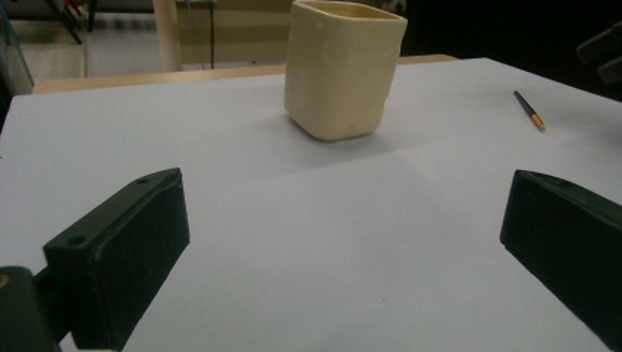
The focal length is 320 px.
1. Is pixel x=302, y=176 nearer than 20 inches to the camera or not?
Yes
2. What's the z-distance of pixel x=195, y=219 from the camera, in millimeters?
205 millimeters
